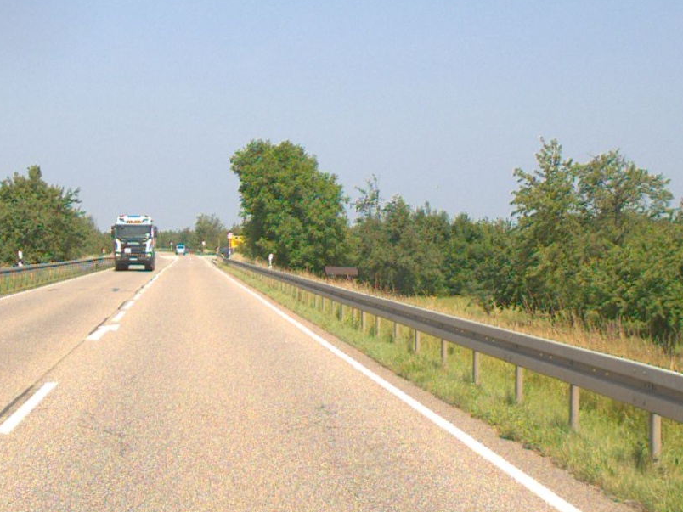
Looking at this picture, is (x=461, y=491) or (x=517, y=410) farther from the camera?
(x=517, y=410)

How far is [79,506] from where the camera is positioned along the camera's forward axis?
8.02 meters

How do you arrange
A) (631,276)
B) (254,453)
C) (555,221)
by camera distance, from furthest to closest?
(555,221) → (631,276) → (254,453)

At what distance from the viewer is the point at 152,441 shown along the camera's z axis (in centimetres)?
1068

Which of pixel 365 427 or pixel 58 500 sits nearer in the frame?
pixel 58 500

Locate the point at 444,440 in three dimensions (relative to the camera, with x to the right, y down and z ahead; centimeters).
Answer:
(83, 142, 1121)

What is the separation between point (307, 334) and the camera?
981 inches

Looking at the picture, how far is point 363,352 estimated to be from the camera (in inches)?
813

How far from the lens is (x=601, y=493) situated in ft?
29.1

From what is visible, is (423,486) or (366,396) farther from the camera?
(366,396)

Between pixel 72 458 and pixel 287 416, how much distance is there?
10.4ft

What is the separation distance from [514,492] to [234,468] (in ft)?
6.33

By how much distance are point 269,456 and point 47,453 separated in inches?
64.7

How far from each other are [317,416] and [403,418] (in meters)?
0.79

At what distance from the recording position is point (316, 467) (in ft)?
31.7

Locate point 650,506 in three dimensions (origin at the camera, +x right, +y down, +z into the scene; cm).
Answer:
(188, 146, 857)

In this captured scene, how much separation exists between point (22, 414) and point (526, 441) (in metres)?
4.42

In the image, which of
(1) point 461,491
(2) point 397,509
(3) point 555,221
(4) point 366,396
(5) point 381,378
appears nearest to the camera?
(2) point 397,509

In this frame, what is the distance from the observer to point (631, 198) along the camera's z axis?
7423 centimetres

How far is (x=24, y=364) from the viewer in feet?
57.2

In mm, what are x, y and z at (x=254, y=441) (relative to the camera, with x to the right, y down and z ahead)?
(-689, 1398, 10784)

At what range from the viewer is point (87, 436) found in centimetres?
1092

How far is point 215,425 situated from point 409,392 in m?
3.68
